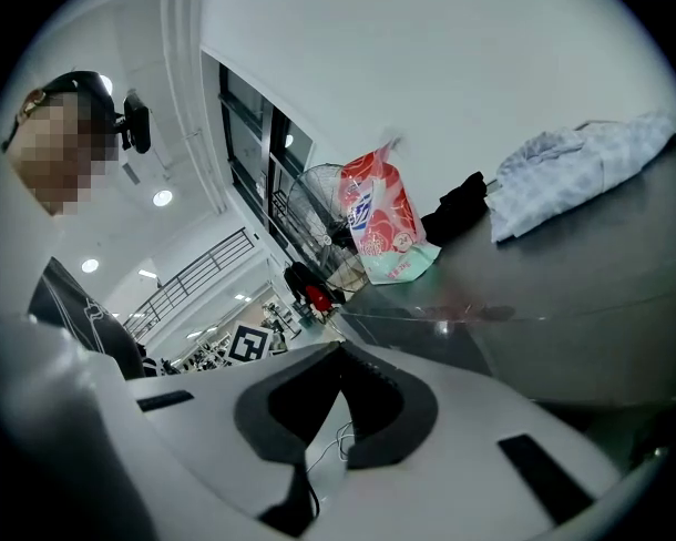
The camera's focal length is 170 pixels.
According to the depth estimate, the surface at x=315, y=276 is 3.37 m from the camera.
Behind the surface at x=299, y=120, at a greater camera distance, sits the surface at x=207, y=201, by 3.38 m.
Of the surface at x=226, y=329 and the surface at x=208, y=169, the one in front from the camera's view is the surface at x=208, y=169.
